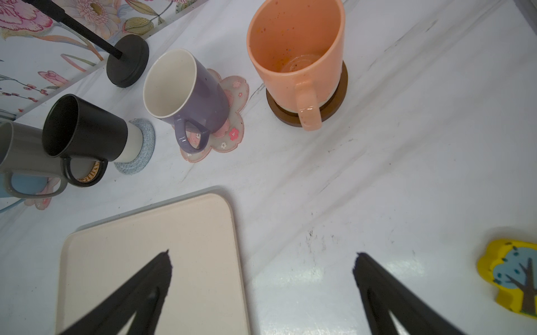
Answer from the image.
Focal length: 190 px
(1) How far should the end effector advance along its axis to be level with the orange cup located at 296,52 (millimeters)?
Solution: 216 mm ahead.
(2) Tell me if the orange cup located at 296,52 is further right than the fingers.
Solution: Yes.
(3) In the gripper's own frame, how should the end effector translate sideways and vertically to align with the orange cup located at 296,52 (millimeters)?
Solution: Go 50 mm to the right and 93 mm up.
